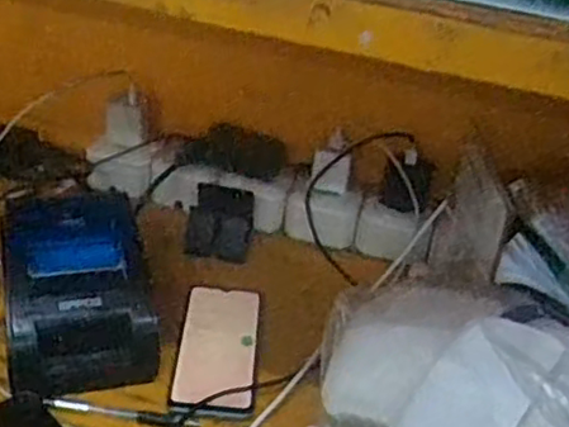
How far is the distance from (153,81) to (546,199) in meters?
0.486

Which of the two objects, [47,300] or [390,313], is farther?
[47,300]

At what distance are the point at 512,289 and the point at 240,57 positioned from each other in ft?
1.346

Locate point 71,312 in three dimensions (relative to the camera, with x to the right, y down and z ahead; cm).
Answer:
(-17.9, 8.3, 68.7)

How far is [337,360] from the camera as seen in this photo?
618 mm

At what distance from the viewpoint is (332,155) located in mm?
886

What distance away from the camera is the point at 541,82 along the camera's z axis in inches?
17.66

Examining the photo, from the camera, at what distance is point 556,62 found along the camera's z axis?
1.431 feet

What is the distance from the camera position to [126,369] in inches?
27.94

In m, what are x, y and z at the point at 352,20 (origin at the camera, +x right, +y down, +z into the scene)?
(0.038, -0.107, 0.453)

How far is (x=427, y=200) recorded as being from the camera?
0.857 meters

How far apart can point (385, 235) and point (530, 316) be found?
0.997ft

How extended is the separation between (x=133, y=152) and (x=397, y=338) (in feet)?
1.459

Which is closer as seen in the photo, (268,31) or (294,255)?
(268,31)

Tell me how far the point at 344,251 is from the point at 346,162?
9.7 centimetres

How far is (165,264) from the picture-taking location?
880mm

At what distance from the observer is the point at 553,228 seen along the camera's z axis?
625 millimetres

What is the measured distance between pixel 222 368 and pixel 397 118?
319 millimetres

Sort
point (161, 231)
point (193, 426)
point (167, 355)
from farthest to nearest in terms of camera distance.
1. point (161, 231)
2. point (167, 355)
3. point (193, 426)

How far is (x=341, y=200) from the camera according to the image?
2.906ft

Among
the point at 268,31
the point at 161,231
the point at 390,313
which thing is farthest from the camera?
the point at 161,231

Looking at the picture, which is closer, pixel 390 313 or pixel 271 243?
pixel 390 313

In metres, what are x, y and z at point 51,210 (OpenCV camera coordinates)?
(-0.215, -0.002, 0.751)
